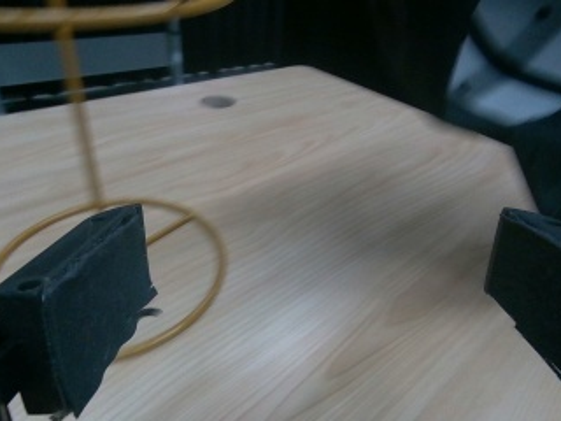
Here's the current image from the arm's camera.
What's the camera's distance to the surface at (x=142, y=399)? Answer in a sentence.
Measured from the camera, the surface at (x=142, y=399) is 20.1 cm away.
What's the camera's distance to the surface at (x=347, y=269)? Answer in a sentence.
Measured from the camera, the surface at (x=347, y=269) is 29.4 cm away.
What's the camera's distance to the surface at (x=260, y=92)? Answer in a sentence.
Measured from the camera, the surface at (x=260, y=92) is 60.3 cm away.
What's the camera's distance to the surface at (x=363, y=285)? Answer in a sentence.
Measured from the camera, the surface at (x=363, y=285) is 28.1 cm away.
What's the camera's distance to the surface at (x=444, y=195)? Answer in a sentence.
Measured from the camera, the surface at (x=444, y=195) is 39.4 cm away.
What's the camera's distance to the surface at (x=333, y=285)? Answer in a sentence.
Measured from the camera, the surface at (x=333, y=285) is 27.9 cm away.
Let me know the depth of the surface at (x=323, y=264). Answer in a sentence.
The z-distance from the camera to the surface at (x=323, y=264) is 29.6 cm.
